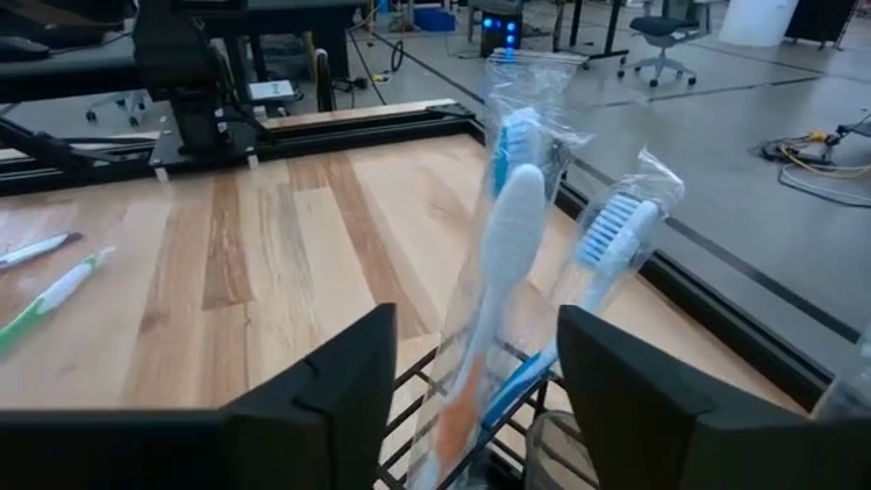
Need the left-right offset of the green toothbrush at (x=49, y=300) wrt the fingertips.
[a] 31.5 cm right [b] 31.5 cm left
b
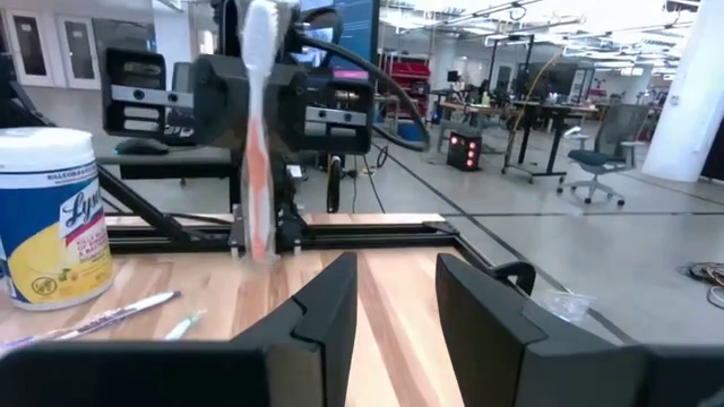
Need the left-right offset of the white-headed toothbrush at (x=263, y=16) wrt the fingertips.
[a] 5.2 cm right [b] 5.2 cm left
b
